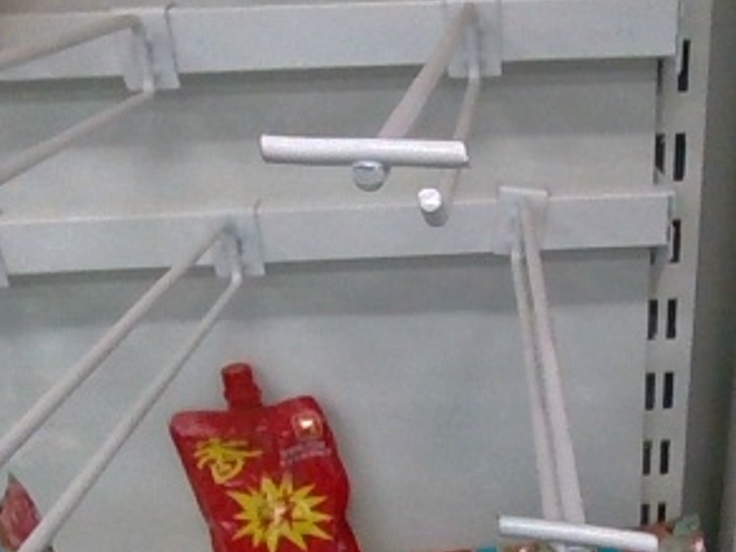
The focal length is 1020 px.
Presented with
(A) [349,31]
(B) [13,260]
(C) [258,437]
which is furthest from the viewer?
(C) [258,437]

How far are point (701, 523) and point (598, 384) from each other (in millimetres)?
152

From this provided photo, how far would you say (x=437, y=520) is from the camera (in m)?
0.636

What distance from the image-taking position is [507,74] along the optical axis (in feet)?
1.709

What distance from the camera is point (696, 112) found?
1.762ft

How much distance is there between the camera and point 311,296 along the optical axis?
576 mm

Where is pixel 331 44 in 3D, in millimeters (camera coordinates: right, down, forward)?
(-15, -106, 501)

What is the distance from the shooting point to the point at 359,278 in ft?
1.869

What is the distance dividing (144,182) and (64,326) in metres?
0.100

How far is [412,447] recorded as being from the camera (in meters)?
0.616

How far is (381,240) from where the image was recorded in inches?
21.24

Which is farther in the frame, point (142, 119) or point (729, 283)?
point (729, 283)

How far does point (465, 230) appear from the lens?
0.533 metres

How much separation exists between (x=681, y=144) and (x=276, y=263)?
0.228 metres

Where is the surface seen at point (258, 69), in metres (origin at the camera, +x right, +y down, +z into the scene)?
(-0.048, -0.095, 0.508)

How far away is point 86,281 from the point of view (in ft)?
1.900

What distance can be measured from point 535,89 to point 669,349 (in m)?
0.179

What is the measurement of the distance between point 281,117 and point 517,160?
12.0 cm

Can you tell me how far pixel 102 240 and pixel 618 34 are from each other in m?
0.273

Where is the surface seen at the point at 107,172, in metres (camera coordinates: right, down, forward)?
(-0.127, -0.049, 0.551)

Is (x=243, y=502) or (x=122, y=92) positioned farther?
(x=243, y=502)

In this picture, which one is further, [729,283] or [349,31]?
[729,283]

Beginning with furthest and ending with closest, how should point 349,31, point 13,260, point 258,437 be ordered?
1. point 258,437
2. point 13,260
3. point 349,31
